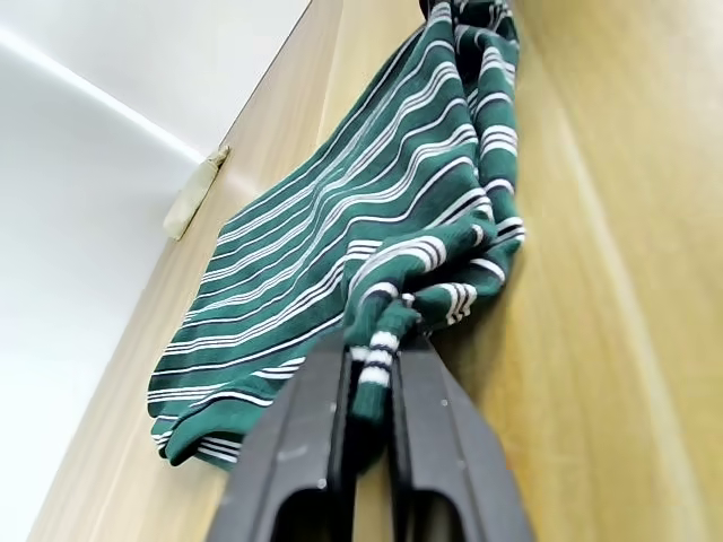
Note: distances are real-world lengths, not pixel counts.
How long would a straight line from pixel (384, 172) to pixel (441, 215) be? It's about 5.0 cm.
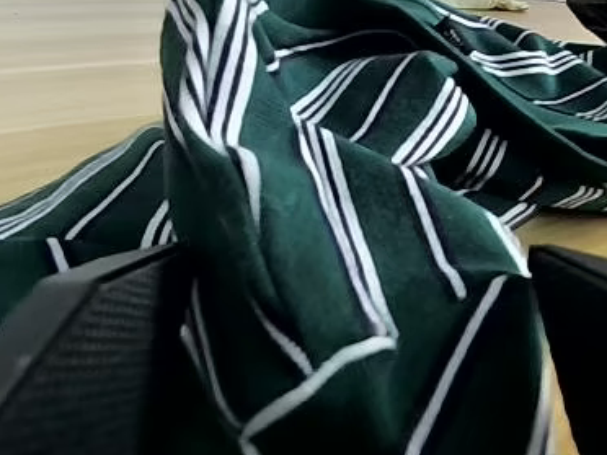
How long would a straight line from pixel (113, 344) to pixel (147, 331) be? It's about 0.9 cm.
